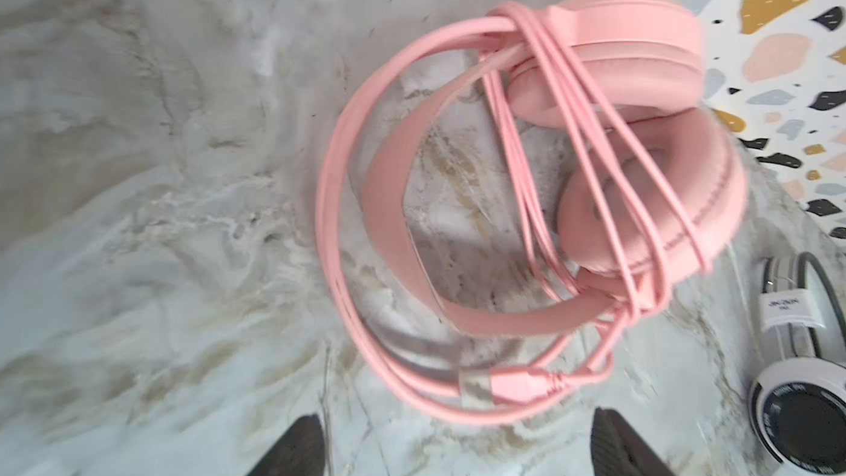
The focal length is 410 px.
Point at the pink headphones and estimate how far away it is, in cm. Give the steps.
Location: (600, 60)
Edge pixels: (328, 282), (724, 131)
Size in pixels = √((724 - 328)² + (282 - 131)²) = 424 px
True size ≈ 19.5 cm
Distance = focal length · true size / size in pixels = 410 · 19.5 / 424 = 18.9 cm
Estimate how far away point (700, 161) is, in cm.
19.3
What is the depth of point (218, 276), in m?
0.16
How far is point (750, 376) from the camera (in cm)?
39.9
